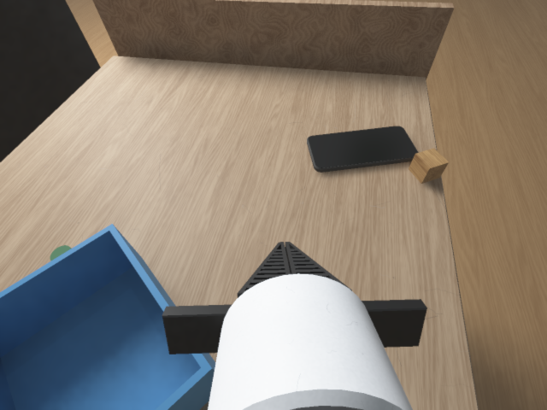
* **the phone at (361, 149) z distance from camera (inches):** 16.9
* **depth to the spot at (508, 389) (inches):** 39.5
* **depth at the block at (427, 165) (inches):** 14.9
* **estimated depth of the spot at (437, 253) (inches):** 13.2
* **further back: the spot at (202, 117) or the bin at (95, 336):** spot at (202, 117)
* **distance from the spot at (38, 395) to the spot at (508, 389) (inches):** 52.1
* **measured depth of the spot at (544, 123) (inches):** 70.6
